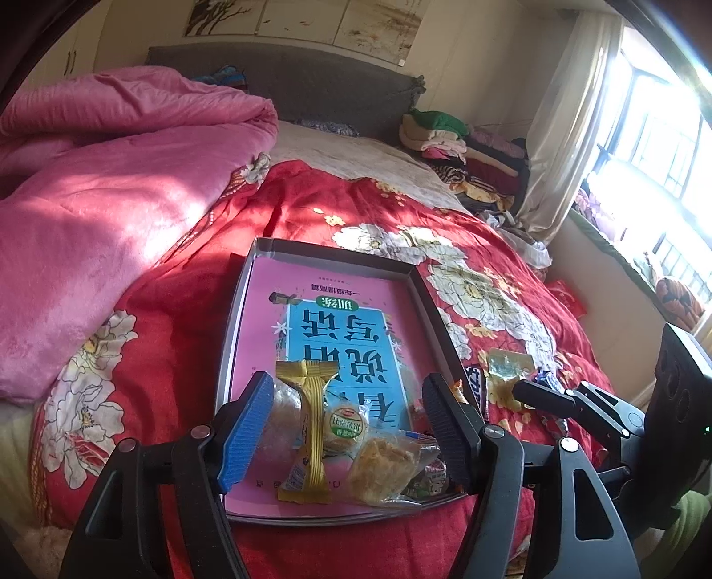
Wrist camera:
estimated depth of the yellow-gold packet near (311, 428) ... 15 cm.
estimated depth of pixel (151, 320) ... 23 cm.
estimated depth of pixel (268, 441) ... 17 cm.
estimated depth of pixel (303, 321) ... 29 cm.
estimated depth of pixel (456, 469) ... 7 cm.
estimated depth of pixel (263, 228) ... 39 cm.
